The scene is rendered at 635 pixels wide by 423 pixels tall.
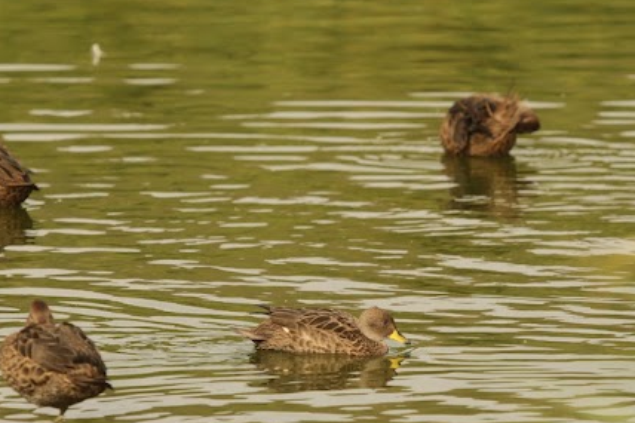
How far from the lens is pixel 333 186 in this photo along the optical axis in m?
23.2

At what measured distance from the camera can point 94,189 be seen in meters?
23.7

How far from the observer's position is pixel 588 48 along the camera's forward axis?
103 feet

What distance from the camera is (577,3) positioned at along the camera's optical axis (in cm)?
3536

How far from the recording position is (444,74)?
30.1 meters

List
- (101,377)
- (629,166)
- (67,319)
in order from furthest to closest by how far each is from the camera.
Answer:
(629,166)
(67,319)
(101,377)

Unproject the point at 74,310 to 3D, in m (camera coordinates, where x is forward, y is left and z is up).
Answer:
(18.37, 1.76, -0.72)

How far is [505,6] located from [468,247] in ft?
47.9

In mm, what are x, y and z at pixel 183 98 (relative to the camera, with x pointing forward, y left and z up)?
(28394, 1507, 1265)

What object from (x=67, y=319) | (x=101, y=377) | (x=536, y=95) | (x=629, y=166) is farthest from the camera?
(x=536, y=95)

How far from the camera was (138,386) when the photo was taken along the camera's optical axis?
53.2ft

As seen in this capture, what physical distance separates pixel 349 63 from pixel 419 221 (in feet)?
27.9

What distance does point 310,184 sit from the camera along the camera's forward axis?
23292 millimetres

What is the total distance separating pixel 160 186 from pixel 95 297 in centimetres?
473

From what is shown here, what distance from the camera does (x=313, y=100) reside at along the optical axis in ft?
91.6

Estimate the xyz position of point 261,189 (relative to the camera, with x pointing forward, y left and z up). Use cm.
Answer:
(2307, 51, 20)

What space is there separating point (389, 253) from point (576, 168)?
4531 millimetres

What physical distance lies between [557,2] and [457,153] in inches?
435

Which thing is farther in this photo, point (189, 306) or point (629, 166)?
point (629, 166)

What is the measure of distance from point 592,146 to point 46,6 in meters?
12.5

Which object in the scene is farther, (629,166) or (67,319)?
(629,166)

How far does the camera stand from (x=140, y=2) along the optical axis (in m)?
36.1

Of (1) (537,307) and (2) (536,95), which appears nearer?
(1) (537,307)
